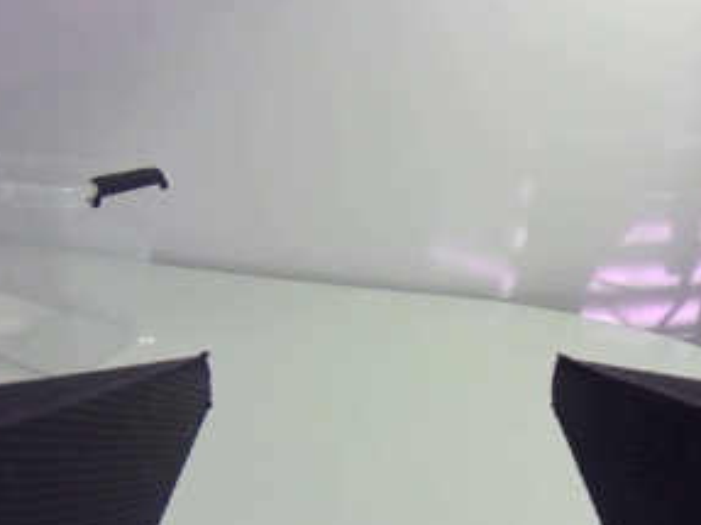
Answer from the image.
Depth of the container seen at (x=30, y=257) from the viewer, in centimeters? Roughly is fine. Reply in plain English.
The container seen at (x=30, y=257) sits about 41 cm away.
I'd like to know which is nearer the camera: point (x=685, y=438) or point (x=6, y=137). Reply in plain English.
Going with point (x=685, y=438).
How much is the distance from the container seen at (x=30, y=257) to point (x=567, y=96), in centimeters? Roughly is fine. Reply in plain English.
It's about 70 cm.
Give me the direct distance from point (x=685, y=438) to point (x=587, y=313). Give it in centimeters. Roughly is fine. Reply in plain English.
Around 83 cm, point to point.
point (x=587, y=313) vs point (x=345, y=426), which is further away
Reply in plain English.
It would be point (x=587, y=313).
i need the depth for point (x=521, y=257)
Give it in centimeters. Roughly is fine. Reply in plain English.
About 80 cm.
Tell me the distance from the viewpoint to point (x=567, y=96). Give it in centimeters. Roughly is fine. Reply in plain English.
Estimated at 73 cm.
